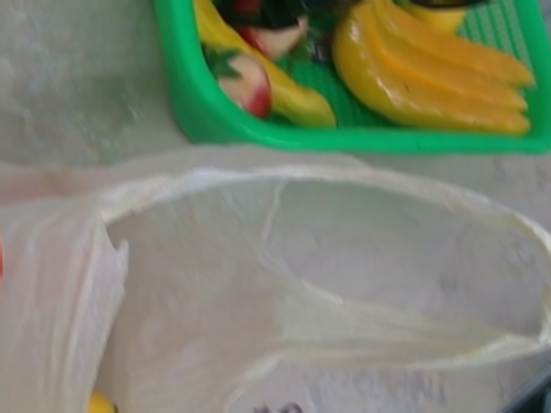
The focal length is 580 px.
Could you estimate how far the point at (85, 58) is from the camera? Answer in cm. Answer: 39.9
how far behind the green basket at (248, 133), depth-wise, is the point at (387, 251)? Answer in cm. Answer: 16.0
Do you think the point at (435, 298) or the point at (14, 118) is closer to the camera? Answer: point at (14, 118)
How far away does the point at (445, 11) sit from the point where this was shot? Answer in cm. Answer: 54.5
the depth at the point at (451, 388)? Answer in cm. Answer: 48.9
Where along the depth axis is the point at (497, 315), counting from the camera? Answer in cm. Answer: 54.7
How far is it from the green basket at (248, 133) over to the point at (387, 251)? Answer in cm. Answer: 21.0
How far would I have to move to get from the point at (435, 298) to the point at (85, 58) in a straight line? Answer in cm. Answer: 34.2
